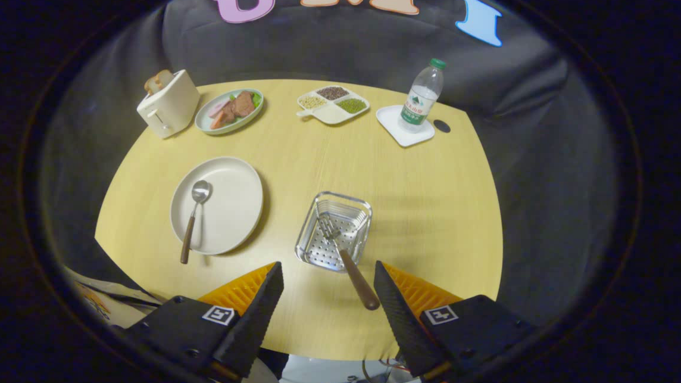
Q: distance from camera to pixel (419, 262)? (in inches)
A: The depth is 12.2 in.
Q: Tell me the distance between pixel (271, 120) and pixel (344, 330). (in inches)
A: Close to 21.7 in.
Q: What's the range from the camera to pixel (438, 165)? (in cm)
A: Estimated at 42.1 cm.
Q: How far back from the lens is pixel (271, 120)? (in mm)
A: It's 452 mm away.
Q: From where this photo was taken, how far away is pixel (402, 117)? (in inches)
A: Looks like 16.7 in.
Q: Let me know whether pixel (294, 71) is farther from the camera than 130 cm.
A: No.
